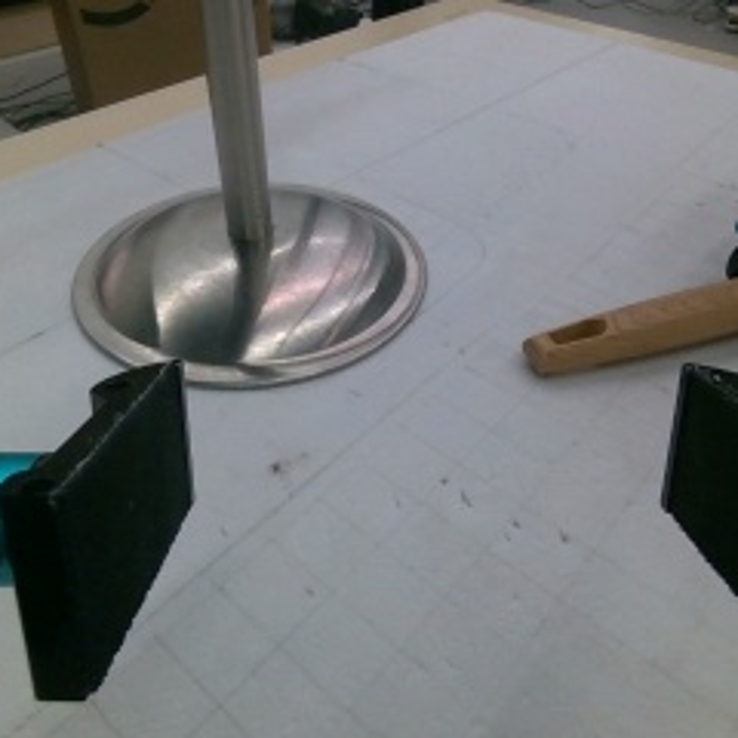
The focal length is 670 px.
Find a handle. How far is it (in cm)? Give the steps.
Location: (705, 315)
Edge pixels: (660, 300), (672, 348)
Size in pixels = sqrt((672 - 660)^2 + (348 - 300)^2) = 49 px
True size ≈ 1.9 cm
Distance from the camera = focal length * true size / size in pixels = 670 * 1.9 / 49 = 26.0 cm
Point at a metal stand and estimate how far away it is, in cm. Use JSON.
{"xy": [256, 281], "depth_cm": 27.7}
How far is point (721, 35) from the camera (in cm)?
266.7
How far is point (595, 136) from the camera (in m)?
0.414
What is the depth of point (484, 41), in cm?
55.3
